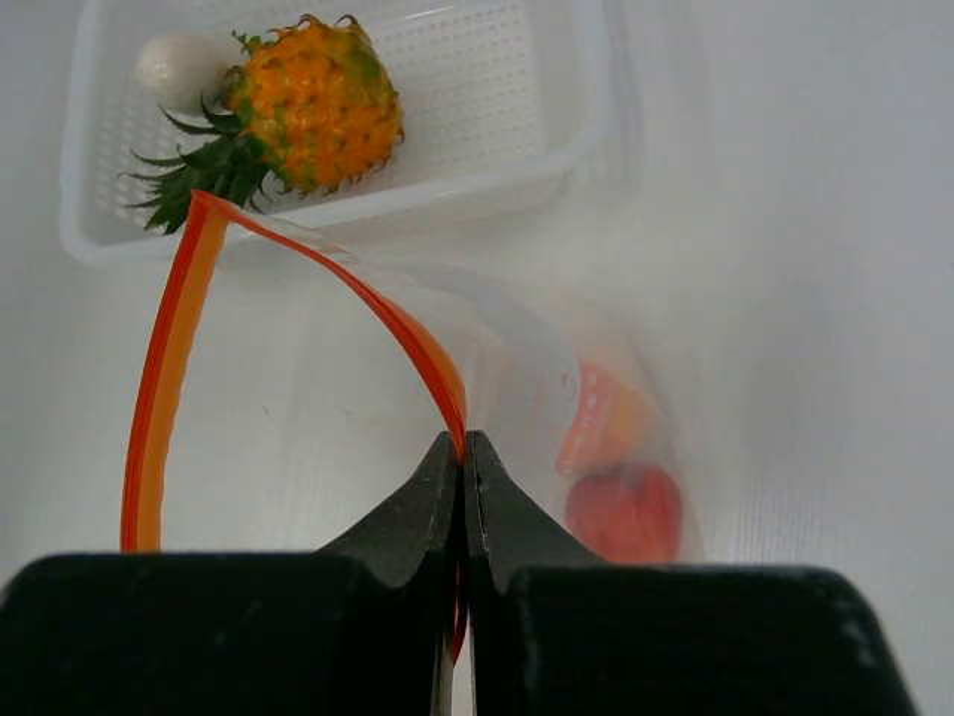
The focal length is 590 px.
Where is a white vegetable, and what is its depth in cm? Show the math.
Pixel: (181, 67)
Endpoints: (170, 110), (191, 35)
Apparent size = sqrt((191 - 170)**2 + (110 - 35)**2) = 78 px
Actual size ~ 4.8 cm
Distance from the camera = focal length * actual size / apparent size = 590 * 4.8 / 78 = 36.3 cm
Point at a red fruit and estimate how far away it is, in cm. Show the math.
Pixel: (623, 510)
Endpoints: (565, 513), (681, 513)
Apparent size = 681 - 565 = 116 px
Actual size ~ 6.8 cm
Distance from the camera = focal length * actual size / apparent size = 590 * 6.8 / 116 = 34.6 cm
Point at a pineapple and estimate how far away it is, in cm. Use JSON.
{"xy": [313, 118], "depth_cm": 35.8}
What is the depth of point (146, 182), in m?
0.41
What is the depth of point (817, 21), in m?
0.40
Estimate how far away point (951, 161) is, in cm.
35.5
